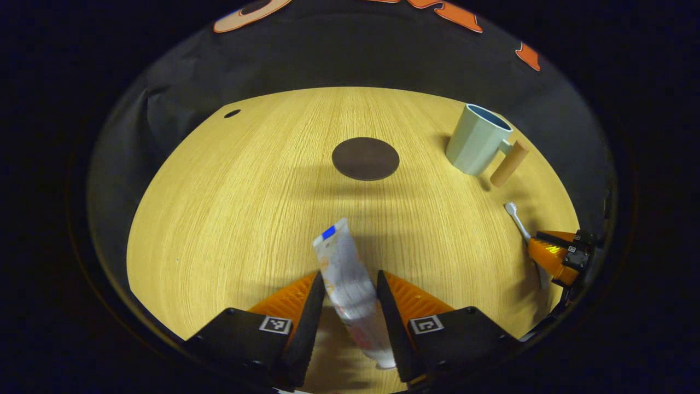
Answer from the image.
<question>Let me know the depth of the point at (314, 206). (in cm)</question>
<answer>19.5 cm.</answer>
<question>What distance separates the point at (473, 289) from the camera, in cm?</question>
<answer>Depth: 13.4 cm.</answer>
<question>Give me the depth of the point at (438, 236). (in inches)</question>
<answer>Estimated at 6.8 in.</answer>
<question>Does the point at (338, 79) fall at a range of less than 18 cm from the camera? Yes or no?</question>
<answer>No.</answer>
